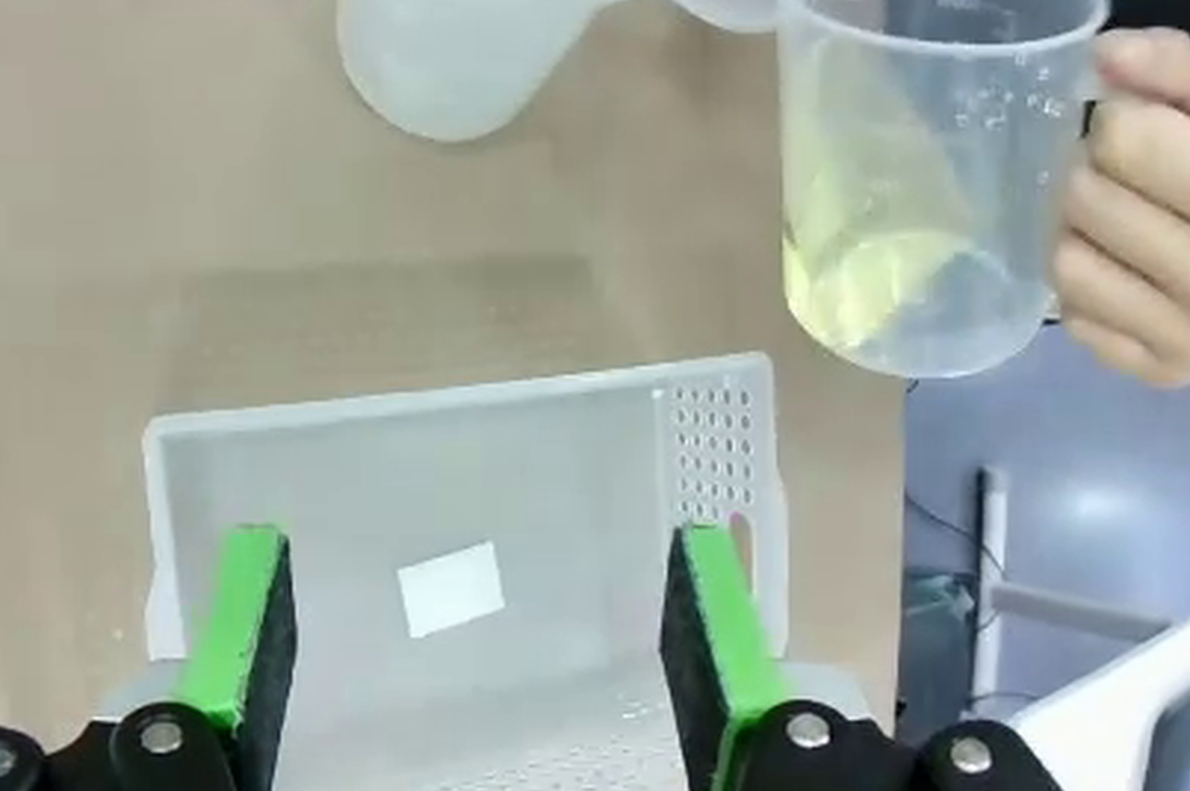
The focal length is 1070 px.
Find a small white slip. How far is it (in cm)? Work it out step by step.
Location: (453, 588)
Edges: (403, 605), (499, 575)
Span in pixels = sqrt((499 - 403)^2 + (605 - 575)^2) = 101 px
Physical span ≈ 5.0 cm
Distance from the camera = focal length * physical span / span in pixels = 1070 * 5.0 / 101 = 53.0 cm
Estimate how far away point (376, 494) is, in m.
0.49
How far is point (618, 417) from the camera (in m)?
0.54
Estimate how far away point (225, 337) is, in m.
0.46
